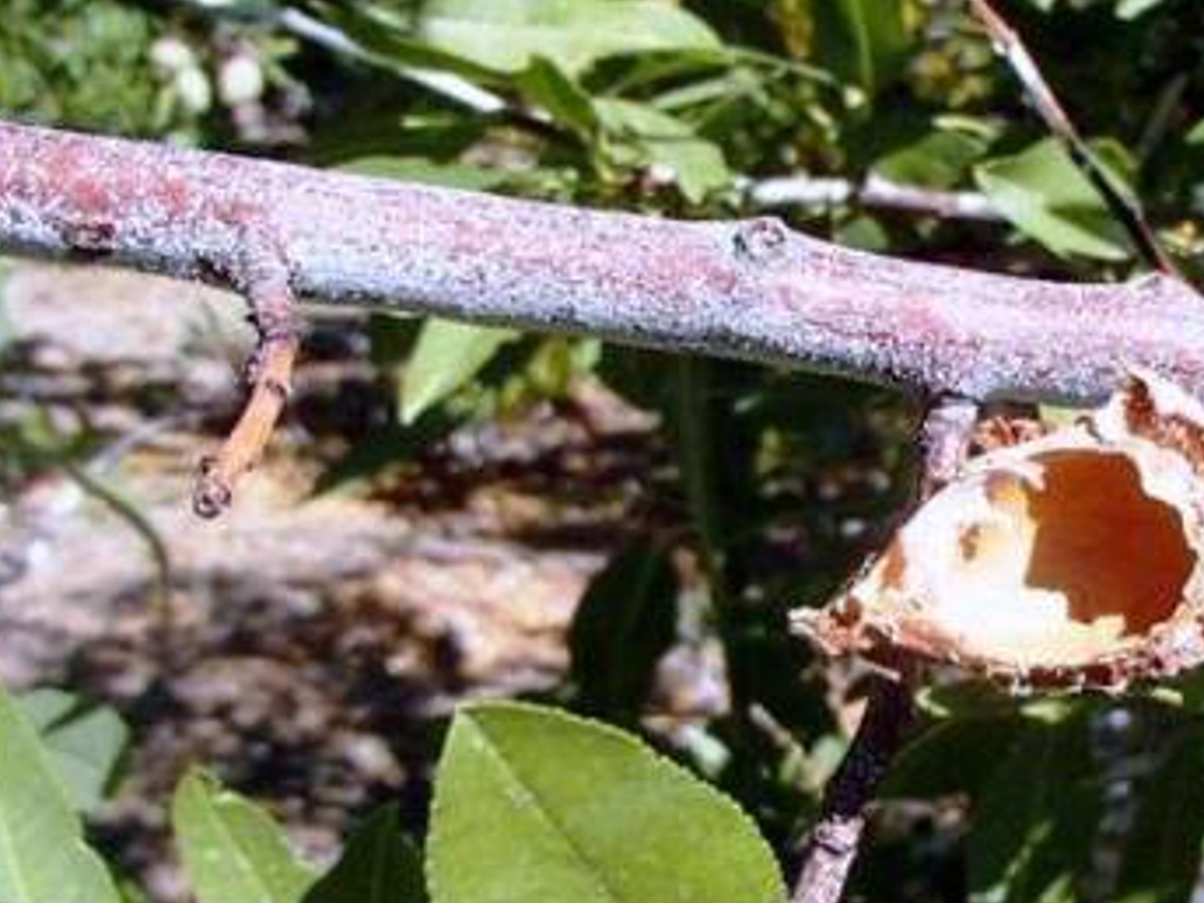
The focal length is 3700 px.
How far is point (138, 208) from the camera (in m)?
0.26
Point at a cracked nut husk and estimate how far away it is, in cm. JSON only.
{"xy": [1072, 554], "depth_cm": 26.8}
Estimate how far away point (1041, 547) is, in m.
0.27
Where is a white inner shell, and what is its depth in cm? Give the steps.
Location: (1044, 558)
Edge pixels: (876, 579), (1188, 547)
Apparent size = sqrt((1188 - 876)**2 + (579 - 547)**2) = 314 px
True size ~ 2.2 cm
Depth = focal length * true size / apparent size = 3700 * 2.2 / 314 = 25.9 cm
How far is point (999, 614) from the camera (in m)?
0.26
